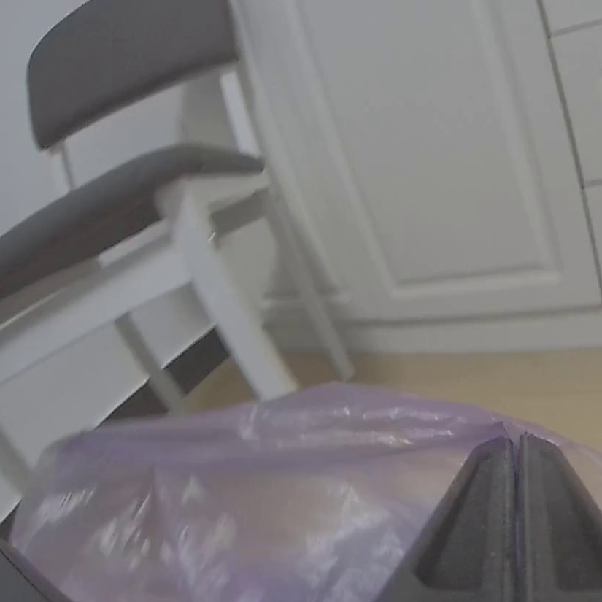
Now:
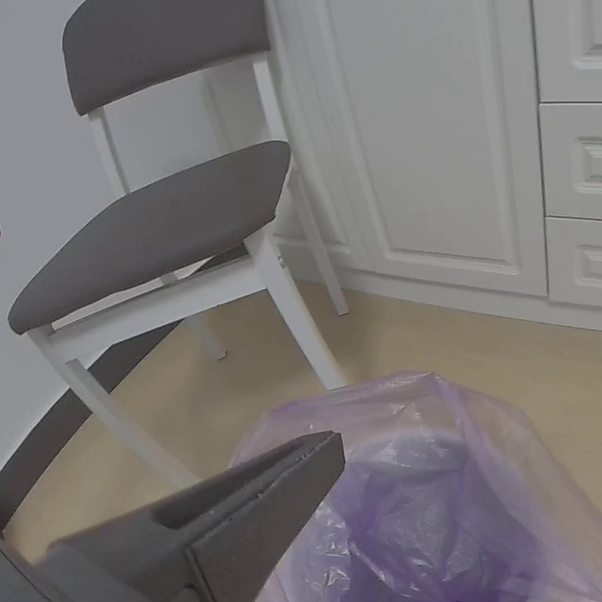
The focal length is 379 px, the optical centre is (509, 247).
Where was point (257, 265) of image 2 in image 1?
[178, 242]
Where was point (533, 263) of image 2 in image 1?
[577, 259]
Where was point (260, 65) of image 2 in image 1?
[228, 78]
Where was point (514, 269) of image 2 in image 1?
[555, 273]
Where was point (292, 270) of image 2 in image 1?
[290, 338]
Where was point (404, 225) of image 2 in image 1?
[408, 245]
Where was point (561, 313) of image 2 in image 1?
out of view
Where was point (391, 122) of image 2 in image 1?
[376, 112]
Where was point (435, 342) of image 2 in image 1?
[467, 392]
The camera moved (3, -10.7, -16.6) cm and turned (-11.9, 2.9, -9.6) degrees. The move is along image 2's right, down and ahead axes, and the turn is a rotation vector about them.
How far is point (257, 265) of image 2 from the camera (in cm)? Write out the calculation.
In image 1: (178, 242)
Lens distortion: too large to triangulate
Depth by eye ≈ 36.1 cm
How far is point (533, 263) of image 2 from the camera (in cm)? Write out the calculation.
In image 1: (577, 259)
Lens distortion: small
Corrected for the turn = (577, 259) rotated by (11.9, -2.9, 9.6) degrees = (562, 190)
Shift in y = 190 − 263 = -73 px
Pixels from centre = 190 − 247 = -57 px
Depth = (focal length × move down − pixels from centre × move ahead) ÷ shift = (379 × (-10.7) − (-57) × (-16.6)) ÷ (-73) = (-4055.3 − 946.2) ÷ (-73) = -5001.5 ÷ (-73) = 68.5 cm
